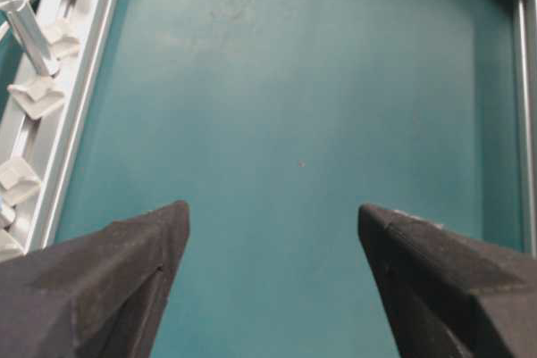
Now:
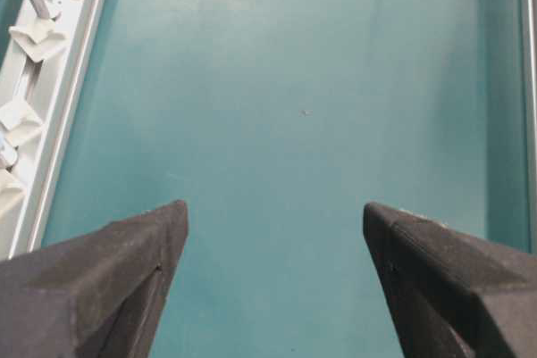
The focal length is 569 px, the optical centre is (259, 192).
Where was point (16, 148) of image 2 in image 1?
[14, 207]
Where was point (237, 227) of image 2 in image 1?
[234, 281]
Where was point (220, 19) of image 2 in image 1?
[217, 71]
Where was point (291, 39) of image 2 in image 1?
[288, 91]
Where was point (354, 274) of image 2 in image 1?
[351, 329]
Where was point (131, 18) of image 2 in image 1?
[129, 70]
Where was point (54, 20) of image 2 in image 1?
[52, 77]
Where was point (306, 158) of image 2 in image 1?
[303, 211]
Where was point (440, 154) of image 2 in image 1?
[435, 205]
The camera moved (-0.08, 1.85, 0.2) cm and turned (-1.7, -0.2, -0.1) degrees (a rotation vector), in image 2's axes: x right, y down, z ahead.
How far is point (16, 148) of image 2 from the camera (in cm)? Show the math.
Match in image 1: (14, 207)
Lens distortion: small
With the camera's turn undone = (14, 207) rotated by (1.7, 0.2, 0.1) degrees = (16, 190)
Disparity in y = 190 - 148 = 42 px
Pixels from centre = 190 - 192 = -2 px
Depth = (focal length * move down - pixels from centre * move ahead) / disparity = (569 * 1.85 - (-2) * 0.2) / 42 = (1052.65 - (-0.4)) / 42 = 1053.05 / 42 = 25.1 cm
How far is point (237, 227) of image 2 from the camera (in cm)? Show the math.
Match in image 1: (234, 281)
Lens distortion: small
With the camera's turn undone = (234, 281) rotated by (1.7, 0.2, 0.1) degrees = (236, 264)
Disparity in y = 264 - 227 = 37 px
Pixels from centre = 264 - 192 = 72 px
Depth = (focal length * move down - pixels from centre * move ahead) / disparity = (569 * 1.85 - 72 * 0.2) / 37 = (1052.65 - 14.4) / 37 = 1038.25 / 37 = 28.1 cm
